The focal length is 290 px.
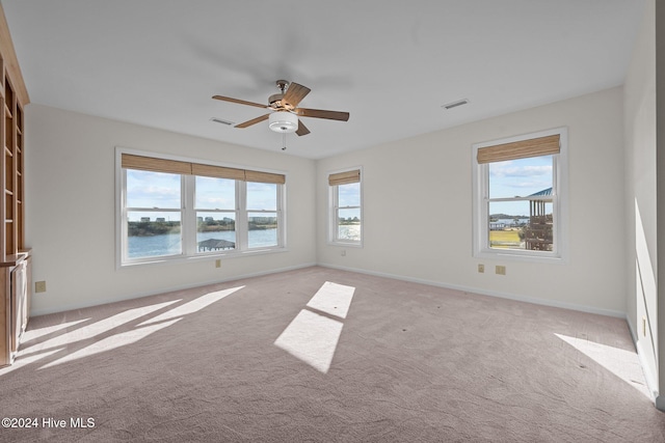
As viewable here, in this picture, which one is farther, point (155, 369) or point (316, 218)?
point (316, 218)

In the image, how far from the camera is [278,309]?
140 inches

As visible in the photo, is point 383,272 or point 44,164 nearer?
point 44,164

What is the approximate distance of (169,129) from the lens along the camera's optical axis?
438 centimetres

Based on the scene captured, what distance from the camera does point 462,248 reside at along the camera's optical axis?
4.34 metres

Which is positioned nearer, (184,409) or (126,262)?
(184,409)

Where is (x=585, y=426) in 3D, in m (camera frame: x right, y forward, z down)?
(1.34, 1.55, 1.09)

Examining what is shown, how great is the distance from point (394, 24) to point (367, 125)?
219 cm

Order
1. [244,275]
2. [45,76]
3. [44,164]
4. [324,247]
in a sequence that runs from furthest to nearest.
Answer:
[324,247]
[244,275]
[44,164]
[45,76]

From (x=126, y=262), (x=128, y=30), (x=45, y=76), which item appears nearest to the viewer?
(x=128, y=30)

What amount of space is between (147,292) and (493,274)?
490cm

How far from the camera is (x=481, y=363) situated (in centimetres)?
222

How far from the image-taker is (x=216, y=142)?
5055mm

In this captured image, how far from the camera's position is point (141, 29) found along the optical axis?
2123 mm

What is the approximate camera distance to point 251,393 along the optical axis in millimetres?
1864

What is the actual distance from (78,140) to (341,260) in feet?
15.1

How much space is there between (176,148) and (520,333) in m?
5.07

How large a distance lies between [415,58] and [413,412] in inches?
105

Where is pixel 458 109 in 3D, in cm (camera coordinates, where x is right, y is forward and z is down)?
(159, 371, -142)

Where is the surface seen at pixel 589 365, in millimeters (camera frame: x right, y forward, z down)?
(1910, 2182, 1073)

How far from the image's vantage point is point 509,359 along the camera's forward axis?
2.29 metres

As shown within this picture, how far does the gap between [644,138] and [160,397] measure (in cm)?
367

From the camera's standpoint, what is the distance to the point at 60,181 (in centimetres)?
355
